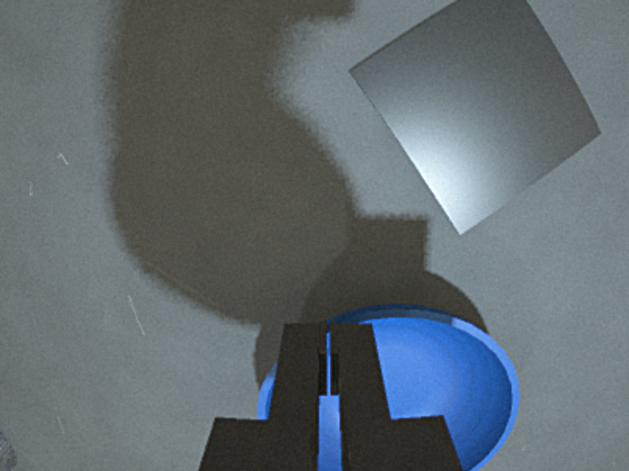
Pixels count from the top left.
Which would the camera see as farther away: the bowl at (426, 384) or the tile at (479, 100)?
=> The bowl
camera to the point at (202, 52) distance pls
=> Approx. 5.5 inches
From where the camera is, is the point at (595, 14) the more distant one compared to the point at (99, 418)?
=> No
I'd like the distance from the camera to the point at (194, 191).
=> Approx. 6.1 inches
